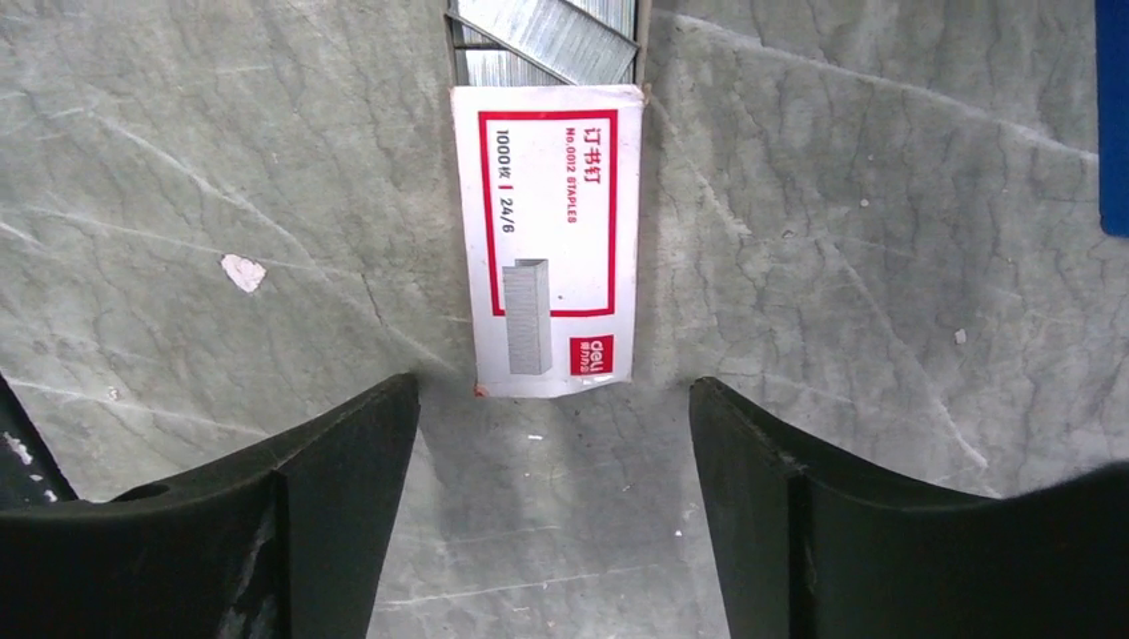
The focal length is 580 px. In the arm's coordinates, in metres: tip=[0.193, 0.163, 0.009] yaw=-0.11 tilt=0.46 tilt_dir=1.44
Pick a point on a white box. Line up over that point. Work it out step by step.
White box: pixel (546, 139)
Spot straight below the gripper: (553, 380)
Gap right in the picture ≈ 0.000 m
Gap up in the picture ≈ 0.063 m
Picture right, in the arm's axes = (cos(yaw), sin(yaw)) = (cos(-0.11), sin(-0.11)) = (0.994, -0.110)
Picture up, in the arm's axes = (-sin(yaw), cos(yaw)) = (0.110, 0.994)
Move = gap right × picture right + gap up × picture up = 0.000 × (0.994, -0.110) + 0.063 × (0.110, 0.994) = (0.007, 0.063) m
New position = tip + move = (0.193, 0.163) + (0.007, 0.063) = (0.200, 0.226) m
Length of the move = √(0.007² + 0.063²) = 0.063 m
Lined up before moving (within 0.02 m)? 0.063 ≥ 0.02, so no
